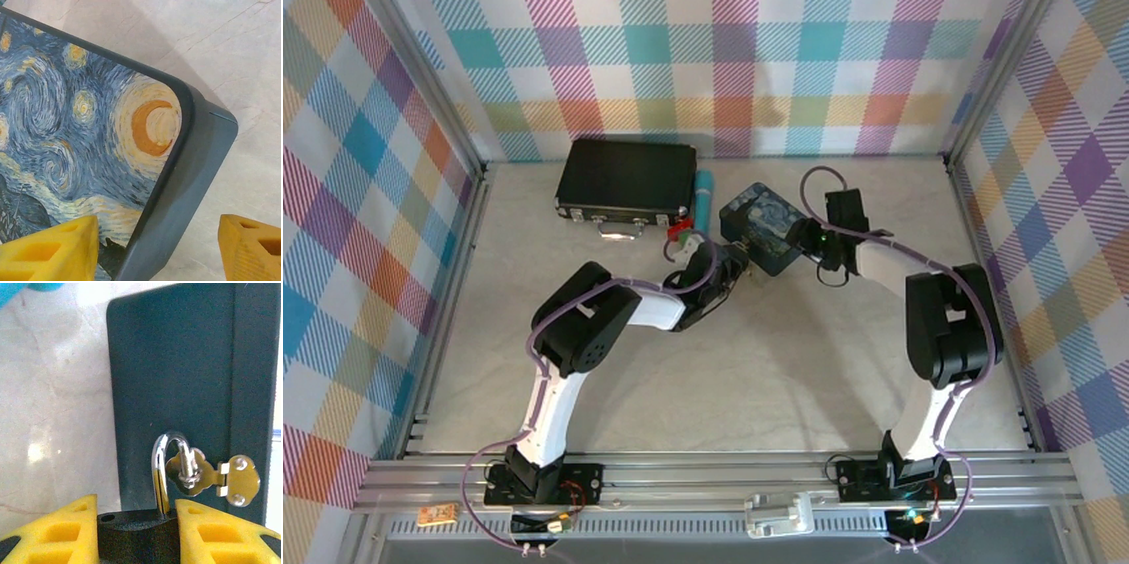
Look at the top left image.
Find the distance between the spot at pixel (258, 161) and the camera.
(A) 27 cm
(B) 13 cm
(B) 13 cm
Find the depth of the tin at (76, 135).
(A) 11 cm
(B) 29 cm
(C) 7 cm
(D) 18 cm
(A) 11 cm
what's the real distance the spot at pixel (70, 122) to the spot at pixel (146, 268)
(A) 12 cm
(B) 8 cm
(B) 8 cm
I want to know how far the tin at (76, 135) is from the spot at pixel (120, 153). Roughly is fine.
3 cm
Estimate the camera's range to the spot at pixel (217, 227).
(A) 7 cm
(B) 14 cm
(B) 14 cm
